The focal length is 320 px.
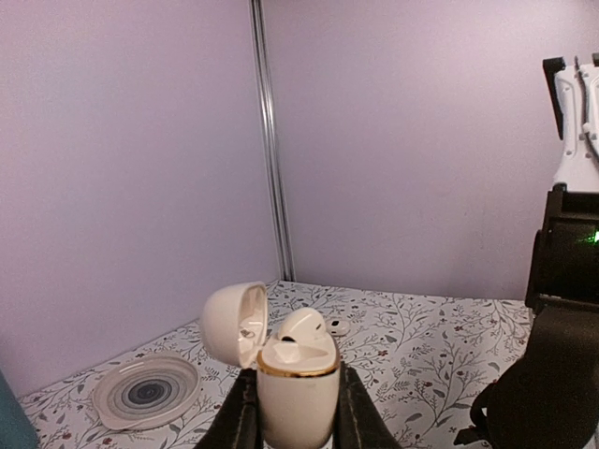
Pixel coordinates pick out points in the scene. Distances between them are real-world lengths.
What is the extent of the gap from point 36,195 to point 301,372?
0.60 meters

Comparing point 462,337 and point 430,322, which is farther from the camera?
point 430,322

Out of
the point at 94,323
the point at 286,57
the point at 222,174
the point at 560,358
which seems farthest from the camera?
the point at 286,57

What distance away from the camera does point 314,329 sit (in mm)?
91

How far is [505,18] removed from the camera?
0.50 metres

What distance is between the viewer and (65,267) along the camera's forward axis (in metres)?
0.48

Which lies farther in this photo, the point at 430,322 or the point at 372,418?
the point at 430,322

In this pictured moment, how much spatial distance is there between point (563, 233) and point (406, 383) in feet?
1.13

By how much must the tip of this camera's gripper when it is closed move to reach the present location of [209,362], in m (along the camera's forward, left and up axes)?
(0.439, 0.161, -0.210)

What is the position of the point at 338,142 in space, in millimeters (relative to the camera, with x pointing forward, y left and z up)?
(825, -111, 204)

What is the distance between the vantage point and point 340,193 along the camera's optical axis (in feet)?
2.79

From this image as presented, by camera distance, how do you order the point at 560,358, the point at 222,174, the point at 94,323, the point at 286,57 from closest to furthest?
the point at 560,358 → the point at 94,323 → the point at 222,174 → the point at 286,57

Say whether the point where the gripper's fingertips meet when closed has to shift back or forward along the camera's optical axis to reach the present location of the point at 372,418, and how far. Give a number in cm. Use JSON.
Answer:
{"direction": "back", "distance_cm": 3.1}

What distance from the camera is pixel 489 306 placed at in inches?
23.02

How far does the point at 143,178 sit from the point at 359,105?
1.792 feet

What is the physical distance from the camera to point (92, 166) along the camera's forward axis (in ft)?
1.74

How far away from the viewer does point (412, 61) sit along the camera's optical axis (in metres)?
0.66

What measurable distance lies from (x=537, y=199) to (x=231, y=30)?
0.92m

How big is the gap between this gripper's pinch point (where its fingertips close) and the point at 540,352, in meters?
0.11

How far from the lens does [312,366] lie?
70mm

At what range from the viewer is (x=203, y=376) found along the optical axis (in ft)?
1.60

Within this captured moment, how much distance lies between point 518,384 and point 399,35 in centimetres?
77.7

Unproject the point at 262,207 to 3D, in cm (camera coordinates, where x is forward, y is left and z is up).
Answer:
(93.6, 10.0, 3.7)

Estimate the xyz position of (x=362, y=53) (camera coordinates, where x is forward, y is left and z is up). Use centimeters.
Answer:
(72.9, -16.9, 42.4)

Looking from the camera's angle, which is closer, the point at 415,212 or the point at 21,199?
the point at 21,199

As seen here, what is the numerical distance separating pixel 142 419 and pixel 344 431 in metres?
0.44

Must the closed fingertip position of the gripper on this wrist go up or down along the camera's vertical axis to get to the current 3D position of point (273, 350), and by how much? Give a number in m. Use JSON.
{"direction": "up", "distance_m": 0.019}
